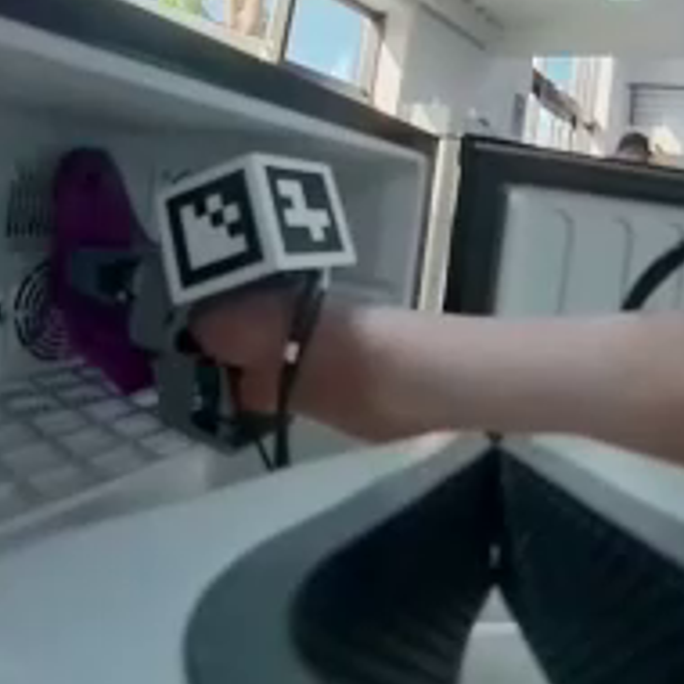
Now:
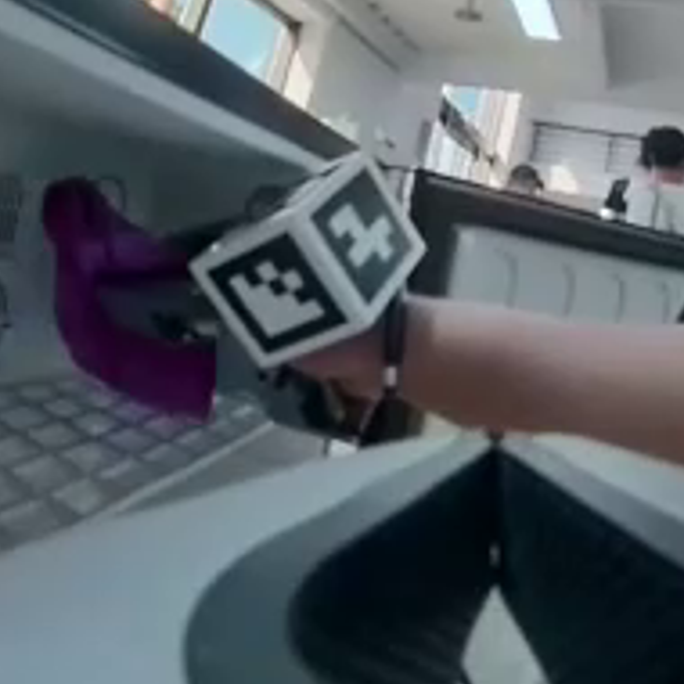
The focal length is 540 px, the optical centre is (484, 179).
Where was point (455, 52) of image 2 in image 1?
[539, 23]
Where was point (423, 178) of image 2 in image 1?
[471, 144]
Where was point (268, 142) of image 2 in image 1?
[297, 120]
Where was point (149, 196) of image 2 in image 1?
hidden
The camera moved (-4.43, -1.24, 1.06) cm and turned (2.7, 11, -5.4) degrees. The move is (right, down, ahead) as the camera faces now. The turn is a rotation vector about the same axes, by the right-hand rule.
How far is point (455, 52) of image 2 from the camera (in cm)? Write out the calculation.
In image 1: (539, 23)
Lens distortion: small
Without the rotation = (539, 23) rotated by (-2.7, -11, 5.4) degrees = (448, 52)
Shift in x = 448 - 455 = -7 px, too small to triangulate
Estimated depth ≈ 416.6 cm
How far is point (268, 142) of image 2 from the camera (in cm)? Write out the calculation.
In image 1: (297, 120)
Lens distortion: too large to triangulate
Estimated depth ≈ 23.7 cm
